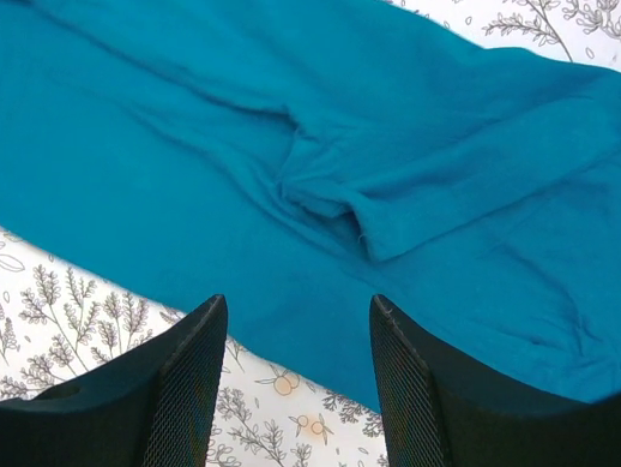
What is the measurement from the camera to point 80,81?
287mm

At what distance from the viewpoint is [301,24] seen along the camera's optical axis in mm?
279

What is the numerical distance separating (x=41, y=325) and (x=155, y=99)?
0.153 meters

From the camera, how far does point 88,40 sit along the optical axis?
29.0 cm

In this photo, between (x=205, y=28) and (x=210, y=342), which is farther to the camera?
(x=205, y=28)

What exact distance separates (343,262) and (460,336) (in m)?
0.076

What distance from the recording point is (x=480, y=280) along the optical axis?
0.257 metres

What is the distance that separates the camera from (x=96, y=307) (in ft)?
0.910

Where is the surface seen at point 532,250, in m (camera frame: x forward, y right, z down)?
(0.256, 0.120, 0.009)

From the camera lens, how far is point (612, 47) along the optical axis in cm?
27.3

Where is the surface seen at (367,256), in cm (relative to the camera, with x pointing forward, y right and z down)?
(26.3, 3.2, 1.3)

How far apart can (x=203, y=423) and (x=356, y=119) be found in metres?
0.200

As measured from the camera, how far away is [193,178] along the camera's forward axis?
0.277m

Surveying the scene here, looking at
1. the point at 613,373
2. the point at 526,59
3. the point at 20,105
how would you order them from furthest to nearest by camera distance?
the point at 20,105 > the point at 526,59 > the point at 613,373

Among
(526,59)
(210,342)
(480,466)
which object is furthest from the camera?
(526,59)

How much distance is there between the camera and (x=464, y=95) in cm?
26.8

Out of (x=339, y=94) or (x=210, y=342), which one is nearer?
(x=210, y=342)

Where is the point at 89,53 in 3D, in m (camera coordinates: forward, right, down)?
(0.289, -0.137, -0.111)

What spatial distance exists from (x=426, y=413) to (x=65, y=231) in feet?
0.861

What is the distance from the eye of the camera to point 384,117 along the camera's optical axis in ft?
0.884

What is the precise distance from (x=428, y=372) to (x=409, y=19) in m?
0.240

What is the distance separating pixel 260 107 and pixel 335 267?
102 millimetres
